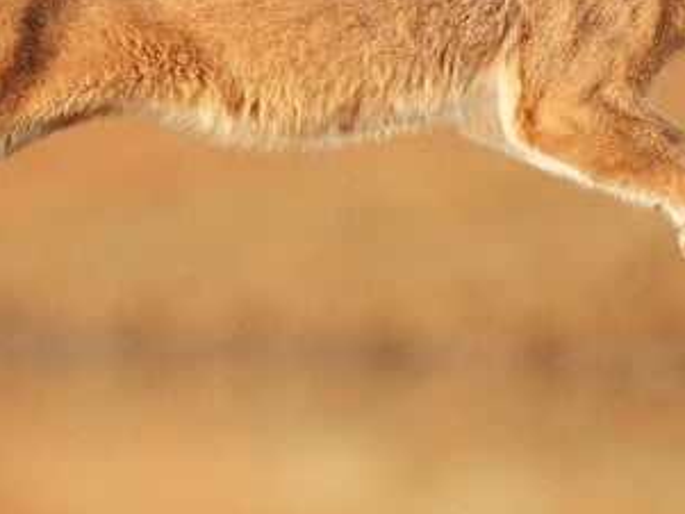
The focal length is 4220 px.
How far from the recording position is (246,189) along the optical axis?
5159 cm

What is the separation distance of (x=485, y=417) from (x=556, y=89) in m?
32.1

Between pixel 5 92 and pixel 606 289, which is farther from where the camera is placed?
pixel 606 289

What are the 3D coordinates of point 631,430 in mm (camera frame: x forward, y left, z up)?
(45870, -3126, -1885)

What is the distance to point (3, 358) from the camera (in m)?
50.2

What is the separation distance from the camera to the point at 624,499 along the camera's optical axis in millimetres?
42292

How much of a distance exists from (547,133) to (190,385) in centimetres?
3442

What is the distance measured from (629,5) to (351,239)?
35028 mm

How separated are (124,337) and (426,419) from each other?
16.0 ft

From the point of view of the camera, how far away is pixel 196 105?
46.1ft

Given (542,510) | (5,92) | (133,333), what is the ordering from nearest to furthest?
(5,92), (542,510), (133,333)

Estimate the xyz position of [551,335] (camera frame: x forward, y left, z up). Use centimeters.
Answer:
(4843, -239, -90)

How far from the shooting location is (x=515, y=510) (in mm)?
42272

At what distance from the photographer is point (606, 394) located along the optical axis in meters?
47.2

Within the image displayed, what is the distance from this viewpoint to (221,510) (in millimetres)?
41788

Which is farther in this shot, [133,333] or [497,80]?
[133,333]

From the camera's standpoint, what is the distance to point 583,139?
566 inches

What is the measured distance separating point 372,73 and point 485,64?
46 cm

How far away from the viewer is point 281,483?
1705 inches

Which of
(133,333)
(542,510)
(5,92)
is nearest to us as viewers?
(5,92)

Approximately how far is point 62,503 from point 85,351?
26.0 feet

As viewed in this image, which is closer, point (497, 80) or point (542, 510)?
point (497, 80)

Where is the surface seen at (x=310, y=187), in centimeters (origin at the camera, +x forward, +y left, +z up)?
(5100, 38, 84)
